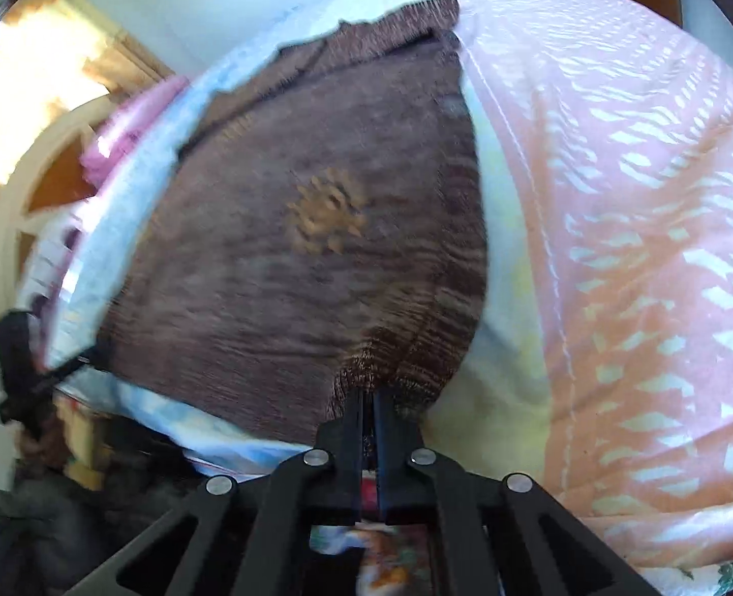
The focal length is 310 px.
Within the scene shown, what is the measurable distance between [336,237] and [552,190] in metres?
0.118

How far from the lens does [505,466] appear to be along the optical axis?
9.1 centimetres

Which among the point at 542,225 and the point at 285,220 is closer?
the point at 542,225

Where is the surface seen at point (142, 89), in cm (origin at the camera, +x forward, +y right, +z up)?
(116.2, -130.4, 125.5)

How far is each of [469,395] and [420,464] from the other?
0.048 metres

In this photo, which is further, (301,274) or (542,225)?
(301,274)

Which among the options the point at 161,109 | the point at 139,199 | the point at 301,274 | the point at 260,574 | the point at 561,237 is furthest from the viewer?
the point at 161,109

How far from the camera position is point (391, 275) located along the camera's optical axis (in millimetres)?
147

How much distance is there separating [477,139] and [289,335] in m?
0.149

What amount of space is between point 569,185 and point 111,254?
24.30 inches

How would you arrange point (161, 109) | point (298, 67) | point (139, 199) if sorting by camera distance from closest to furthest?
point (298, 67), point (139, 199), point (161, 109)

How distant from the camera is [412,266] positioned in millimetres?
145

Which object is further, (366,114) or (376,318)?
(366,114)

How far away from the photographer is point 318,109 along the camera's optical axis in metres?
0.238

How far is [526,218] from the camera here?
129 millimetres

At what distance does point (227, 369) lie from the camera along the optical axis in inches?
6.71

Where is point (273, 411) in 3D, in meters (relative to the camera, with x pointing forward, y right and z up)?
(0.145, -0.047, -0.057)

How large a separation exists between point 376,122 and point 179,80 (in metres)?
1.654

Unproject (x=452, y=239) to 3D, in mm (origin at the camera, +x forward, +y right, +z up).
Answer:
(143, 41, 28)

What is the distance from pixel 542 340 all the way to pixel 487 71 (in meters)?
0.194

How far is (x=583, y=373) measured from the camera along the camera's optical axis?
8.6 centimetres

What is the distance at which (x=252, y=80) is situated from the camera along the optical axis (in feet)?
1.359

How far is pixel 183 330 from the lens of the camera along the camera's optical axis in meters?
0.204
